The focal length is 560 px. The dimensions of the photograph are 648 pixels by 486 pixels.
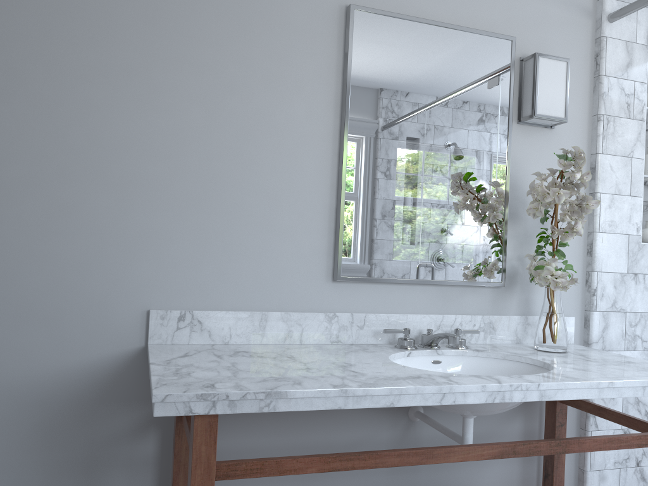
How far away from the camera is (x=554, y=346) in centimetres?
201

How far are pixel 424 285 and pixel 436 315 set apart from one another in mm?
121

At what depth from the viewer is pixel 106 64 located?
1751mm

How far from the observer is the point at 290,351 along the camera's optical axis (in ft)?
5.82

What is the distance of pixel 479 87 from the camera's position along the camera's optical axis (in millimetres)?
2142

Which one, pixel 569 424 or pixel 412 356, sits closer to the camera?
pixel 412 356

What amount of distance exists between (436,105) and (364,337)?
0.89m

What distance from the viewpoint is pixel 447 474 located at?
2.12 metres

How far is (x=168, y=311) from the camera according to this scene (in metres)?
1.79

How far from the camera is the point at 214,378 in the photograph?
53.0 inches

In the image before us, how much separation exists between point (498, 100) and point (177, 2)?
4.01 ft

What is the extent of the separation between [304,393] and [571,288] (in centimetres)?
148

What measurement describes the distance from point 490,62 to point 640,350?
3.30 m

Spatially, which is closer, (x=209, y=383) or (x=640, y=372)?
(x=209, y=383)

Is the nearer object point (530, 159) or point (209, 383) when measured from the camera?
point (209, 383)

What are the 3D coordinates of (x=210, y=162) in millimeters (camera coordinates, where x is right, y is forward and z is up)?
(-374, 1849, 264)

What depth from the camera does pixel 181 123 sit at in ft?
5.97

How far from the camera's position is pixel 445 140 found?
2.09 metres

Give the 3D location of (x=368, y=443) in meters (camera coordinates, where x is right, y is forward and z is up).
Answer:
(0.16, 2.02, -0.72)

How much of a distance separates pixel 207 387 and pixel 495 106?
61.0 inches

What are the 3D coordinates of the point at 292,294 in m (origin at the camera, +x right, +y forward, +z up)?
(-0.11, 1.93, -0.18)

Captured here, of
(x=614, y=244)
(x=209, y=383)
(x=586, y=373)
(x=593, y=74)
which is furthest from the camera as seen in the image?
(x=614, y=244)

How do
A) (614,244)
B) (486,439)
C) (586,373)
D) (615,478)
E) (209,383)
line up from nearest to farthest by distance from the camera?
(209,383), (586,373), (486,439), (615,478), (614,244)
